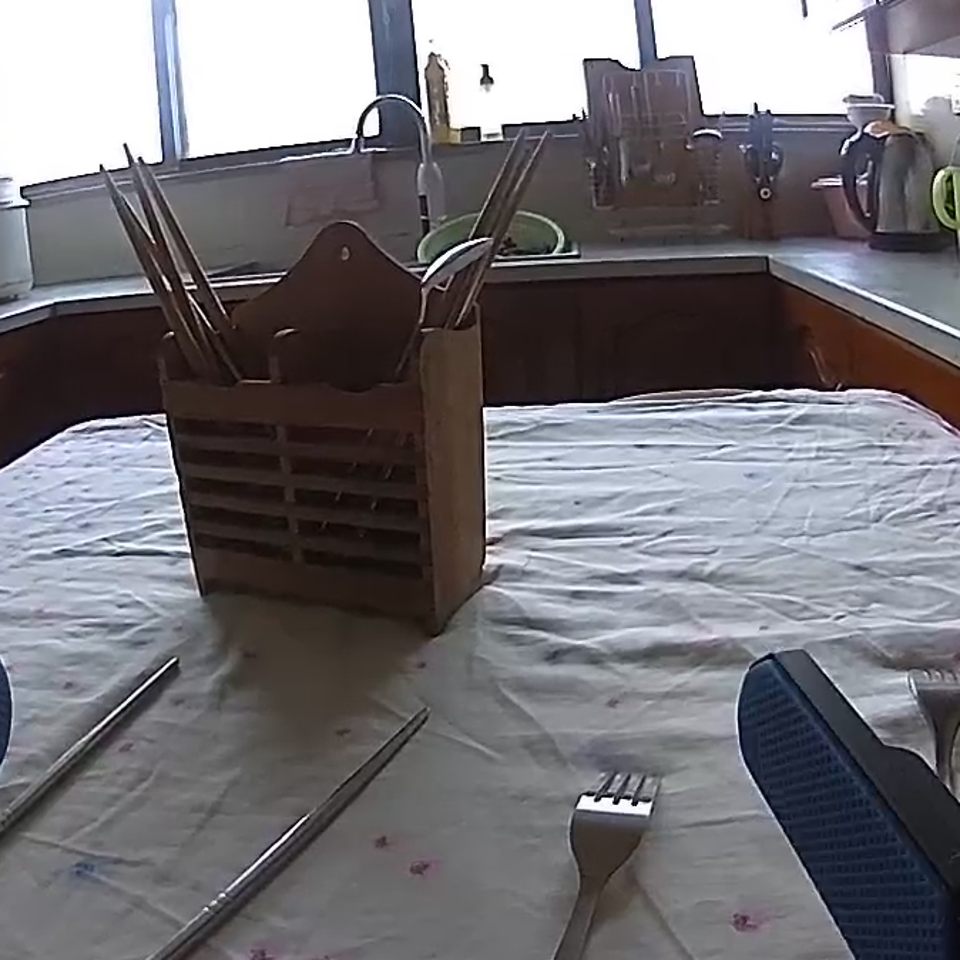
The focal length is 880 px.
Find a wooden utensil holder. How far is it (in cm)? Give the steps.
Pixel: (315, 496)
Opposite edges: (182, 503), (483, 474)
Size in the image = √((483 - 182)² + (503 - 474)²) = 302 px
Real size ≈ 15.4 cm
Distance = focal length × real size / size in the image = 880 × 15.4 / 302 = 44.9 cm
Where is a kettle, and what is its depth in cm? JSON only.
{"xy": [885, 161], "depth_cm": 139.1}
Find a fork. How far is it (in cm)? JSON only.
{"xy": [616, 811], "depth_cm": 23.8}
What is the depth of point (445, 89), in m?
2.033
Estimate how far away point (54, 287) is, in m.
2.075
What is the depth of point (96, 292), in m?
1.800
